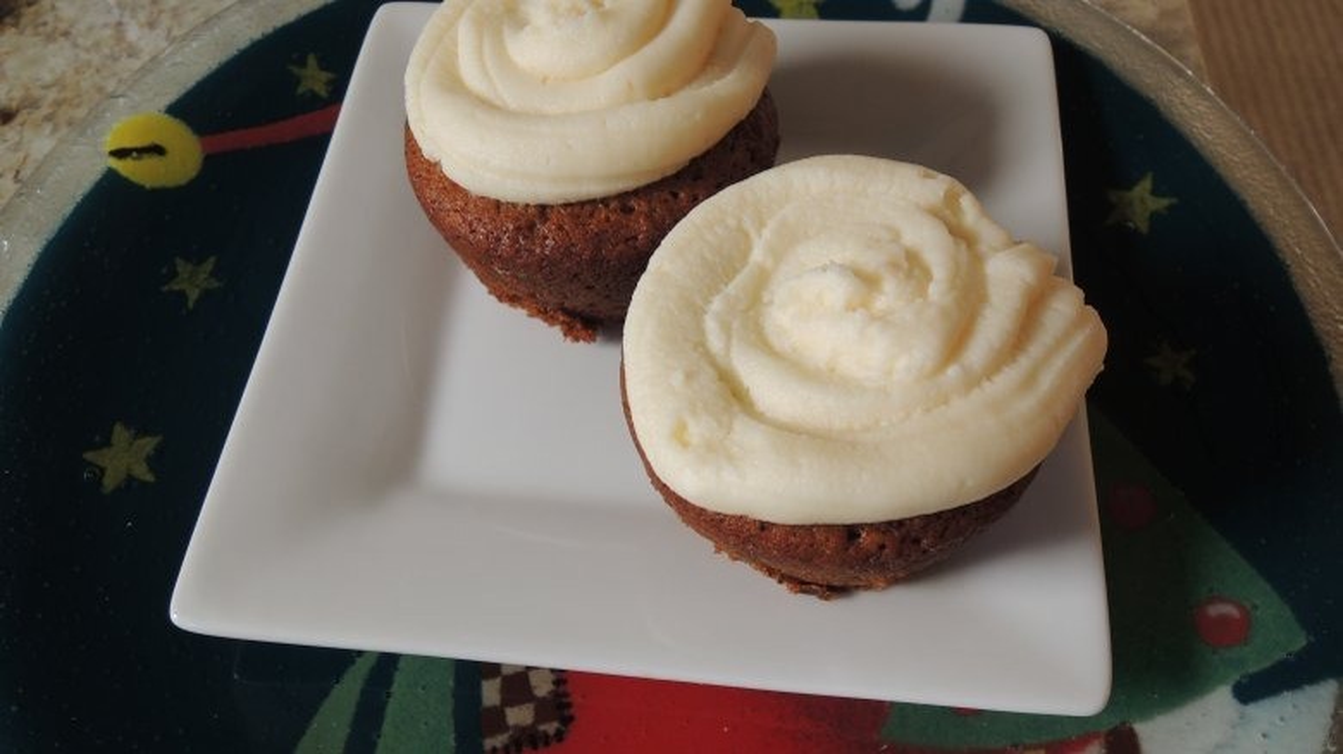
<question>From this photo, how wide is the cupcake @ (849,369)?</question>
<answer>The cupcake @ (849,369): about 7.3 cm.</answer>
<question>Camera-to-brown cake base @ (837,543) range?</question>
<answer>The brown cake base @ (837,543) sits about 25.1 cm away.</answer>
<question>Checking: how far is the cupcake @ (849,369) from the brown cake base @ (837,543)?</question>
<answer>Roughly 2.6 cm in a straight line.</answer>
<question>Range to the cupcake @ (849,369)?</question>
<answer>Depth: 24.7 cm.</answer>
